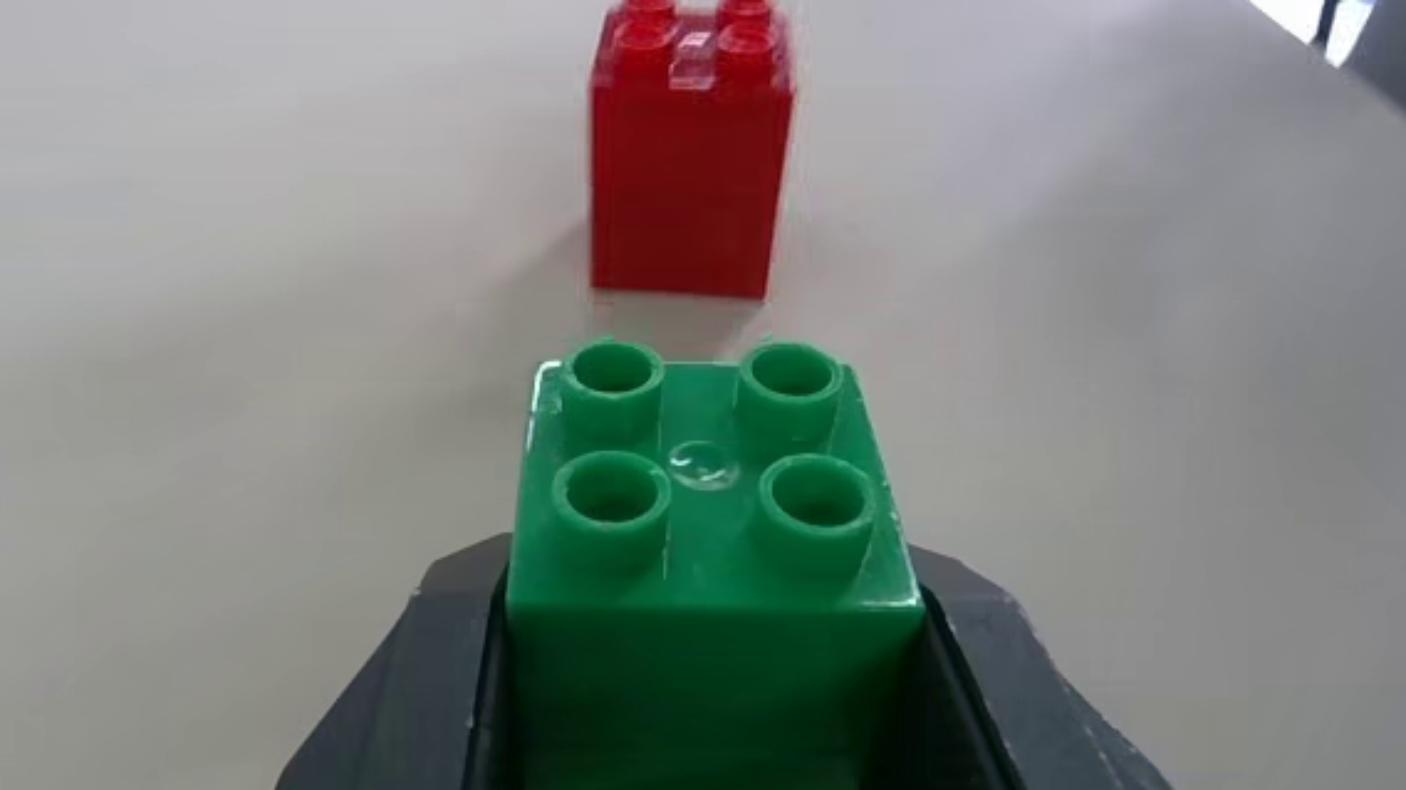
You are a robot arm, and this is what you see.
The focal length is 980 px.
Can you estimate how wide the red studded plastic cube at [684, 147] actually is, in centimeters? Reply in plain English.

For the red studded plastic cube at [684, 147], the width is 3.3 cm.

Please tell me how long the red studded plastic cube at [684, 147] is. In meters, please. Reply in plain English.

The length of the red studded plastic cube at [684, 147] is about 0.048 m.

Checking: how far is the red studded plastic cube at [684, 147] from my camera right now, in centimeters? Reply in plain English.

The distance from the camera to the red studded plastic cube at [684, 147] is 16.0 cm.

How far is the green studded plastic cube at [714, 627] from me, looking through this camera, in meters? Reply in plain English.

Measured from the camera, the green studded plastic cube at [714, 627] is 0.076 m away.

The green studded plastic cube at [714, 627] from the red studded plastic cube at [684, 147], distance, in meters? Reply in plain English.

In the real scene, the green studded plastic cube at [714, 627] and the red studded plastic cube at [684, 147] are separated by 0.108 m, point to point.

